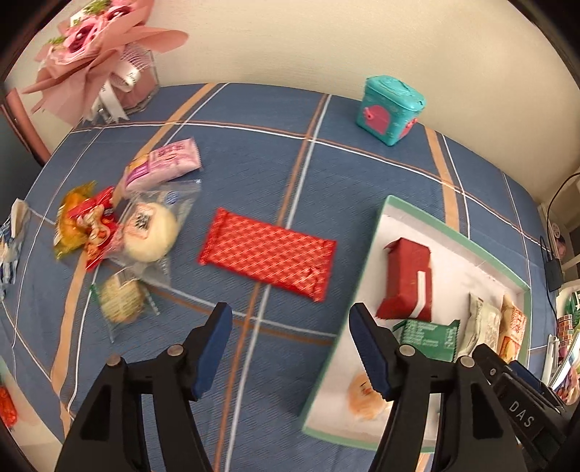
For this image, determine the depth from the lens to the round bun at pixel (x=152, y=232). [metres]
0.167 metres
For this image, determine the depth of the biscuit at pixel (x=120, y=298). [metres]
0.159 metres
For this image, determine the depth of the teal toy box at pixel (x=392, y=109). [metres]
0.225 metres
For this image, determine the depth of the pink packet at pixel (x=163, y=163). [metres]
0.204 metres
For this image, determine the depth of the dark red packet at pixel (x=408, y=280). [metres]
0.174 metres
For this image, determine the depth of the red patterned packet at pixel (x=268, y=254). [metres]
0.195 metres
